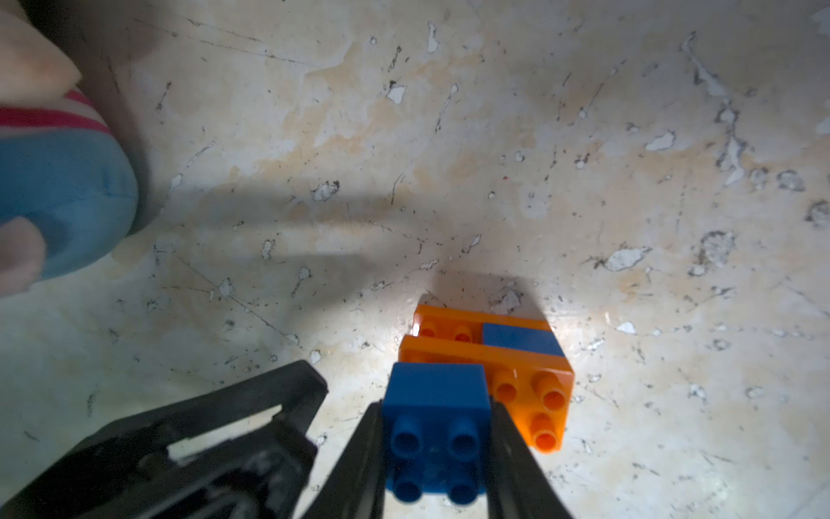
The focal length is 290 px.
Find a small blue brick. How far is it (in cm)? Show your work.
Location: (537, 341)
Endpoints: (482, 333), (559, 344)
Span in the image = √((559 − 482)² + (344 − 333)²) = 78 px
Physical span ≈ 3.1 cm
Depth = focal length × physical span ÷ span in the image = 290 × 3.1 ÷ 78 = 11.5 cm
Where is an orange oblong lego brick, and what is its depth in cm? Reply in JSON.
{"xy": [528, 379], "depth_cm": 10.5}
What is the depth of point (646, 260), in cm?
12.6
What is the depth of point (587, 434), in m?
0.147
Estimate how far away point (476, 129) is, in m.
0.124
